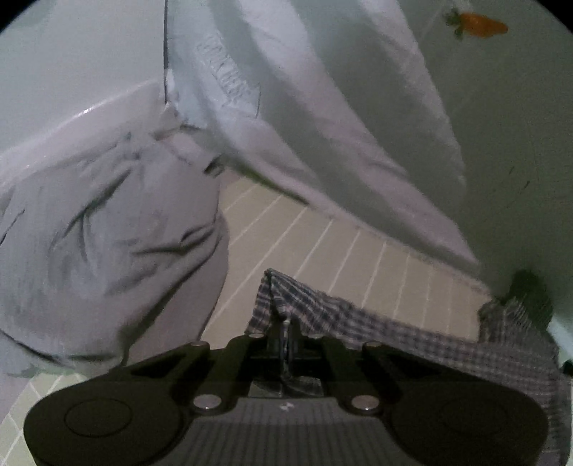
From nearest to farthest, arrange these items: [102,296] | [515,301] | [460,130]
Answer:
1. [102,296]
2. [460,130]
3. [515,301]

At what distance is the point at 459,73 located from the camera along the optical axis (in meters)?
0.185

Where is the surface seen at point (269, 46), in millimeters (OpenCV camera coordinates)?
(-21, -237, 234)

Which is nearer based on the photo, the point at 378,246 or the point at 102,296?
the point at 102,296

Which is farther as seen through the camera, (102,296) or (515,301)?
(515,301)

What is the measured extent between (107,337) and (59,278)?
0.077 metres

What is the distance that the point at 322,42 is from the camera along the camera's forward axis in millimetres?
220

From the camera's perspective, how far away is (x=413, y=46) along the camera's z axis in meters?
0.189

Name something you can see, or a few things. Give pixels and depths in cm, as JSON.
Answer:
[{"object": "checked shirt", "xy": [412, 333], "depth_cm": 24.2}, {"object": "grid-patterned bed sheet", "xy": [322, 244], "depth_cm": 30.0}]

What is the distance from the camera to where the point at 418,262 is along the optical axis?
0.320 metres

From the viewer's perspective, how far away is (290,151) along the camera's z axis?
31.5 centimetres

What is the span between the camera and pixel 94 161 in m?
0.237

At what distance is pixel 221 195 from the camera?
0.314m

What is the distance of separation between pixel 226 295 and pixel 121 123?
0.308 meters

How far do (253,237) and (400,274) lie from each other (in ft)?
0.578

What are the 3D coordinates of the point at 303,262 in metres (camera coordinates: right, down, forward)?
(0.016, 0.008, 0.275)

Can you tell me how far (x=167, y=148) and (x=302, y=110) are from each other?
179mm

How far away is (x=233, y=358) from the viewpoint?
3.17 inches
